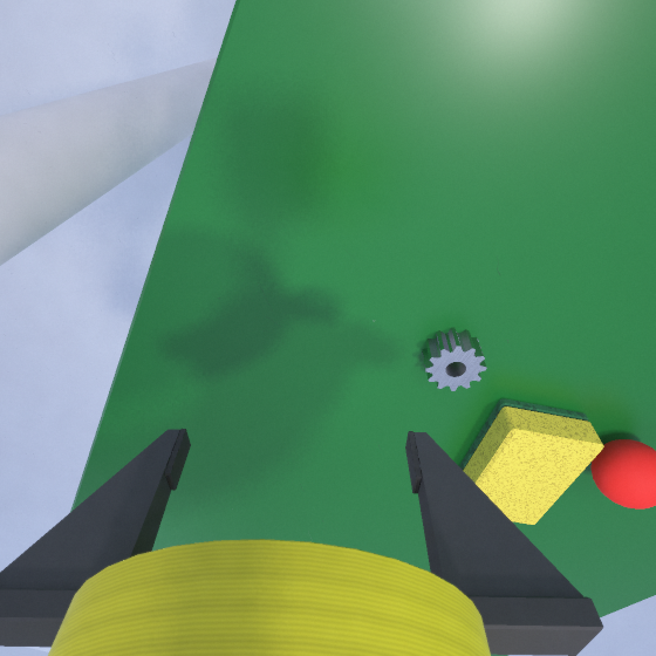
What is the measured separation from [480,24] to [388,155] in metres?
0.06

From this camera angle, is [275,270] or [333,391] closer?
[275,270]

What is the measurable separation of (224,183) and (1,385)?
1861 millimetres

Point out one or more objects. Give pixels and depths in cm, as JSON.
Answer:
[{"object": "ball", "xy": [627, 473], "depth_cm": 26.2}, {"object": "gear", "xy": [453, 352], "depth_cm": 23.4}, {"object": "sponge", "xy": [530, 457], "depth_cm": 26.5}]

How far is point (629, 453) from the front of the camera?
0.27m

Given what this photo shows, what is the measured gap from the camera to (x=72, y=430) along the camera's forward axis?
1.74 metres

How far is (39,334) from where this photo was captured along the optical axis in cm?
145.4

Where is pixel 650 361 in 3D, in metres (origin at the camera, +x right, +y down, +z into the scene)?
(0.189, 0.020, 0.251)

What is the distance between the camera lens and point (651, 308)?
0.757 ft

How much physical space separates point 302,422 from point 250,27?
22.6 cm

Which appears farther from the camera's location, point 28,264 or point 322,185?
point 28,264

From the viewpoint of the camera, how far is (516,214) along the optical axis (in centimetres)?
20.5

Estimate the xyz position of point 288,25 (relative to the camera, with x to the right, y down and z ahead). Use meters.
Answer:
(-0.015, -0.118, 0.167)

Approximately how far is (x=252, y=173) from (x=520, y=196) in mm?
126

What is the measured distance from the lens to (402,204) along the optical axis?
20.5 centimetres

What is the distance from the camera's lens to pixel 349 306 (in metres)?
0.24

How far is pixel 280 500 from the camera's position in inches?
14.07

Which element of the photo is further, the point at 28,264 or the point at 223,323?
the point at 28,264
